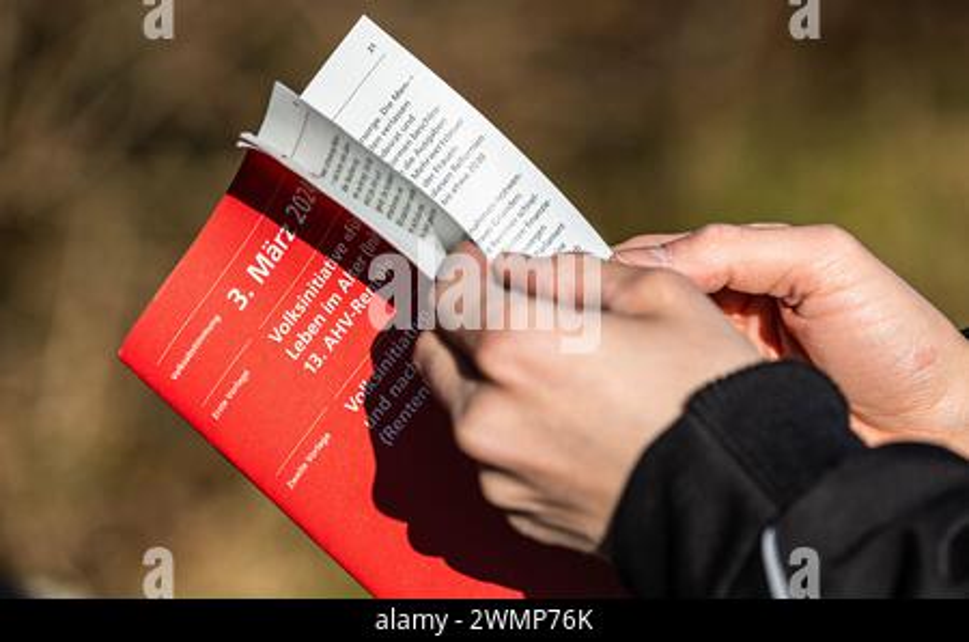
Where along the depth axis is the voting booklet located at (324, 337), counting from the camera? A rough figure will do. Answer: 0.63 metres
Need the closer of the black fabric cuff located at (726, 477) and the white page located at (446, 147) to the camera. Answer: the black fabric cuff
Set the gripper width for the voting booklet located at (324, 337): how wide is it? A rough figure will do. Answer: 0.16 metres
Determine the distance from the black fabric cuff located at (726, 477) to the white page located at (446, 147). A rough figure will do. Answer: 0.15 metres
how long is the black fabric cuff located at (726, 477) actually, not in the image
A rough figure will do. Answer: 0.08 metres
